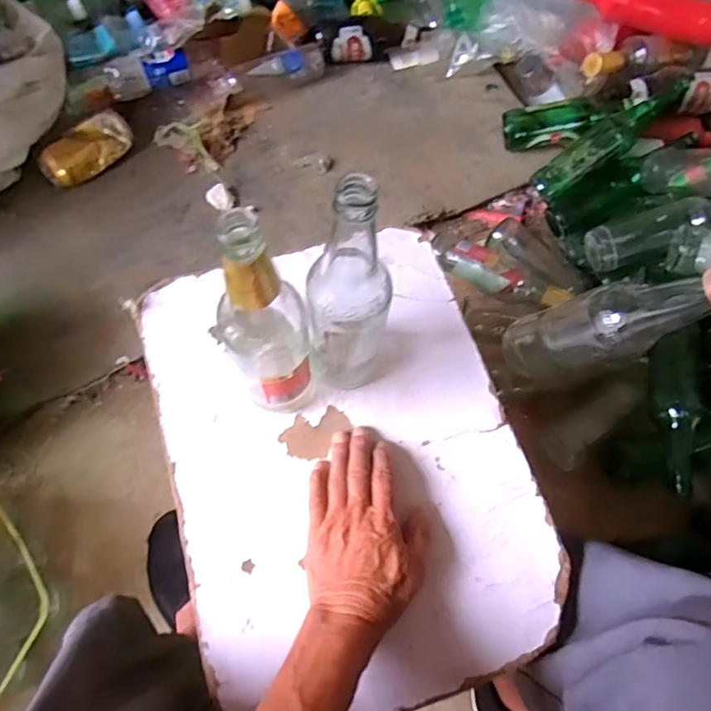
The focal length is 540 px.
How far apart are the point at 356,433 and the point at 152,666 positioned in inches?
10.64

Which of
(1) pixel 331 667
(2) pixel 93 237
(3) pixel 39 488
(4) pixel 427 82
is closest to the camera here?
(1) pixel 331 667

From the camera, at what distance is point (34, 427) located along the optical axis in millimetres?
791

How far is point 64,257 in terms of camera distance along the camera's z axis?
0.893 meters

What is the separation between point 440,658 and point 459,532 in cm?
10.6

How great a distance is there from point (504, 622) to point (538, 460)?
0.960ft

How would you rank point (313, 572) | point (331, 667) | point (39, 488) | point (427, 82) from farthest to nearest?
point (427, 82) > point (39, 488) > point (313, 572) > point (331, 667)

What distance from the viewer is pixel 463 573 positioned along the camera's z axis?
0.485m

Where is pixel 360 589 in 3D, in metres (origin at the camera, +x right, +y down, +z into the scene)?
(0.004, 0.187, 0.429)

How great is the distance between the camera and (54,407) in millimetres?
802

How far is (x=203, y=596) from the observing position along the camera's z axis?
46.4cm

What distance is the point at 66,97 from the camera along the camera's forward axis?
0.919 metres

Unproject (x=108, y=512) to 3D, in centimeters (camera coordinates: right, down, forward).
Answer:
(-35.2, 22.4, 76.6)

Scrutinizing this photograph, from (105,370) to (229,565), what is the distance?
0.468 metres

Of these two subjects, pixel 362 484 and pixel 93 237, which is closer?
pixel 362 484

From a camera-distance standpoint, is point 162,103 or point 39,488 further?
point 162,103

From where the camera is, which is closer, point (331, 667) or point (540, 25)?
point (331, 667)

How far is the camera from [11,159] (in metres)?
0.871

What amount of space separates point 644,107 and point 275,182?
60.8 cm

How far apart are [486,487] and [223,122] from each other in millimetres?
787

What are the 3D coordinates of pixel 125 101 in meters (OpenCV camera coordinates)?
(-0.400, -0.441, 0.949)

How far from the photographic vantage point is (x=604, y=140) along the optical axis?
34.13 inches

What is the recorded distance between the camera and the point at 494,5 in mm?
959
